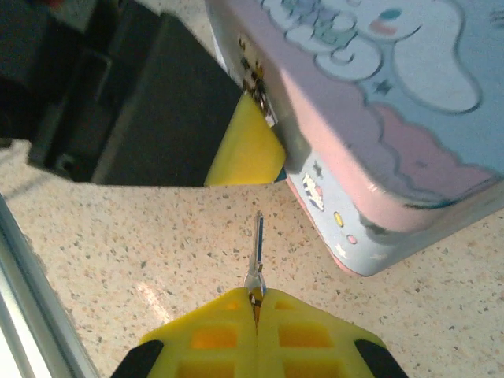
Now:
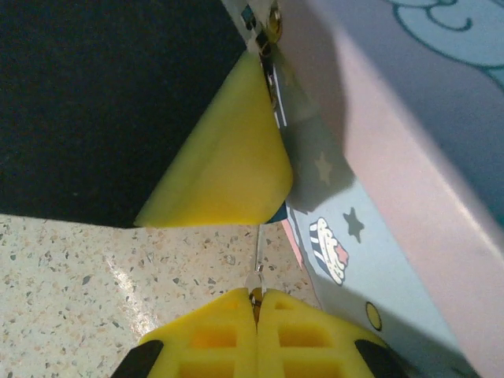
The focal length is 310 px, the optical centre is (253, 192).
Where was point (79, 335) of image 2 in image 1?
[144, 304]
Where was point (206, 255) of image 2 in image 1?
[229, 232]
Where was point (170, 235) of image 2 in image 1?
[200, 222]
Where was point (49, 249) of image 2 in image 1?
[113, 246]
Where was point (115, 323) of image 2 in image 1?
[169, 292]
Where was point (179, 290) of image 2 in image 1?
[212, 261]
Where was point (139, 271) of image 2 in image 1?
[181, 252]
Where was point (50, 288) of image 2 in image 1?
[118, 274]
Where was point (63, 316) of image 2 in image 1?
[130, 293]
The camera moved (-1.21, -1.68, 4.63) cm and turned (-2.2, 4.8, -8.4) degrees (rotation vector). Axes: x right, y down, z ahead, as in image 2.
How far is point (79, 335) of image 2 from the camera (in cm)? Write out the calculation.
Same point in image 1: (144, 304)
Lens distortion: small
With the camera's turn undone = (144, 304) rotated by (2.2, -4.8, 8.4) degrees = (101, 275)
Disparity in y = 275 - 335 = -60 px
Pixels from centre = 275 - 192 = 83 px
Depth = (focal length * move down - pixels from centre * move ahead) / disparity = (310 * (-1.68) - 83 * 4.63) / (-60) = (-520.8 - 384.29) / (-60) = -905.09 / (-60) = 15.1 cm
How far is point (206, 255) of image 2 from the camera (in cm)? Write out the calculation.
Same point in image 1: (229, 232)
Lens distortion: small
With the camera's turn undone = (229, 232) rotated by (2.2, -4.8, 8.4) degrees = (198, 214)
Disparity in y = 214 - 255 = -41 px
Pixels from centre = 214 - 192 = 22 px
Depth = (focal length * move down - pixels from centre * move ahead) / disparity = (310 * (-1.68) - 22 * 4.63) / (-41) = (-520.8 - 101.86) / (-41) = -622.66 / (-41) = 15.2 cm
